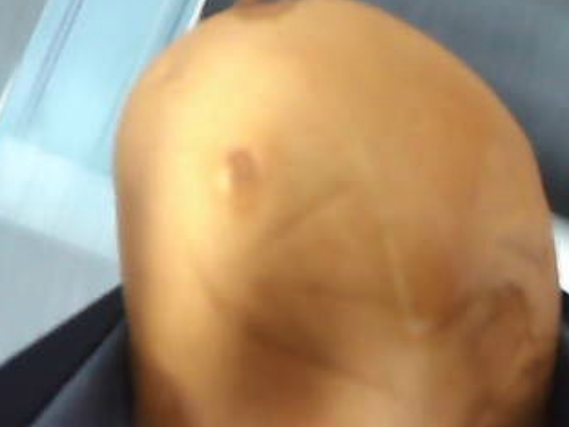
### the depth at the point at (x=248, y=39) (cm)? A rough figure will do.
10 cm

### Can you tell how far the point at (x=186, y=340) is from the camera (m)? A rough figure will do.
0.09 m

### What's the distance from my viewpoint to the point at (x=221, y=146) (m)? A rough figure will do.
0.09 m

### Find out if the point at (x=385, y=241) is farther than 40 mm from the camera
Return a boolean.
true

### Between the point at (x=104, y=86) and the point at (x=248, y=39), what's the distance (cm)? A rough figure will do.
16 cm

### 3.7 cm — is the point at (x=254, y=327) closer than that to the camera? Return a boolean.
false

